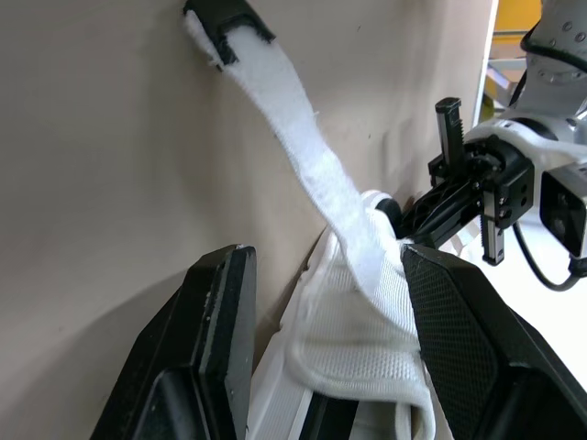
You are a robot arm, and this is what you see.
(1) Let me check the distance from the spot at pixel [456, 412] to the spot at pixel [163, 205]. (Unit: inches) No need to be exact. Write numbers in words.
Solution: Three inches
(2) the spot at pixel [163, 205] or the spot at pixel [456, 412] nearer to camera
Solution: The spot at pixel [456, 412]
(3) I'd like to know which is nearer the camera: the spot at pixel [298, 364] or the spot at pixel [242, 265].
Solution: The spot at pixel [242, 265]
